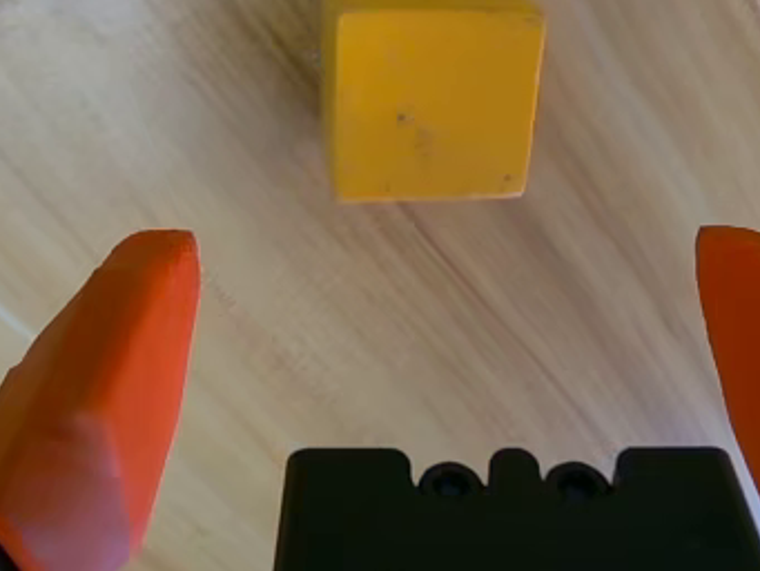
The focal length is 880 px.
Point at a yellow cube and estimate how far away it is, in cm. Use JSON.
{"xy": [431, 52], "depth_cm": 16.6}
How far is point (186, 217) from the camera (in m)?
0.215
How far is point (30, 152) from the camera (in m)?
0.201
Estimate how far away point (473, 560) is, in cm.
7.2
